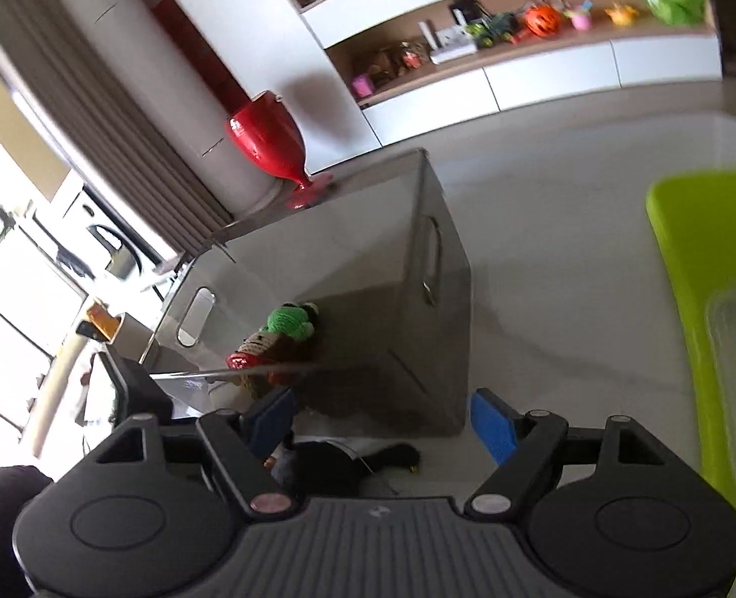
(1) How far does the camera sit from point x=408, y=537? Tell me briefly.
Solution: Estimated at 0.05m.
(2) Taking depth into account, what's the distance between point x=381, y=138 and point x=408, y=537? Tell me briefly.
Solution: It comes to 1.87m.
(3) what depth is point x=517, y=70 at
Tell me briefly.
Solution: Depth: 1.31m.
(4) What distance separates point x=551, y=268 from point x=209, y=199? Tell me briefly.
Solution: Straight line: 2.02m.
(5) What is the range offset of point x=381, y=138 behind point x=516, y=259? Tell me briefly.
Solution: Depth difference is 1.34m.
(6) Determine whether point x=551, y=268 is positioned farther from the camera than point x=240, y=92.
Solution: No
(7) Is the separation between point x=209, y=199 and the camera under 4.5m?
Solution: Yes
